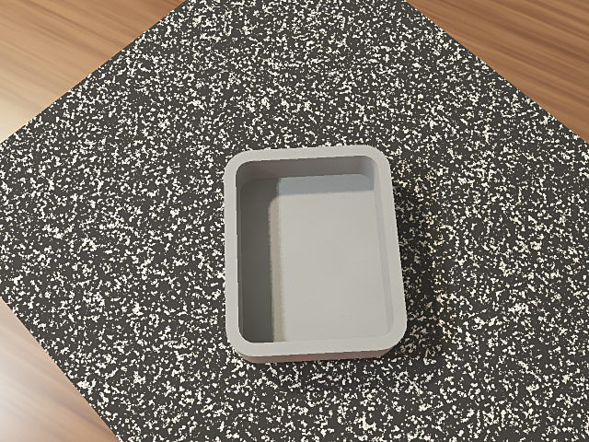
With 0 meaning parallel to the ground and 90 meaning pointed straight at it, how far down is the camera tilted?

About 71 deg

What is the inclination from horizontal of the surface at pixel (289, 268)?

About 0 deg

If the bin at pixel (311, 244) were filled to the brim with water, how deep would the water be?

About 2.1 cm

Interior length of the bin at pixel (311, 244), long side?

About 8.0 cm

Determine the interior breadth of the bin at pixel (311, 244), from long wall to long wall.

About 6.3 cm

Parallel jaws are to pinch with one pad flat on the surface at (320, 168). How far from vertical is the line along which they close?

About 90 deg

